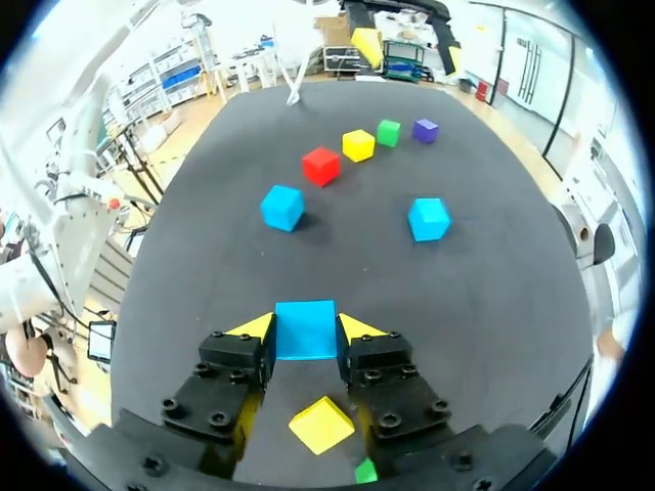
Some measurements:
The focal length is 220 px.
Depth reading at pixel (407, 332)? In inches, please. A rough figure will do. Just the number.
6

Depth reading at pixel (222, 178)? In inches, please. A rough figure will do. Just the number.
11

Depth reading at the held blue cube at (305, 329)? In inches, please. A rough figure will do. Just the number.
4

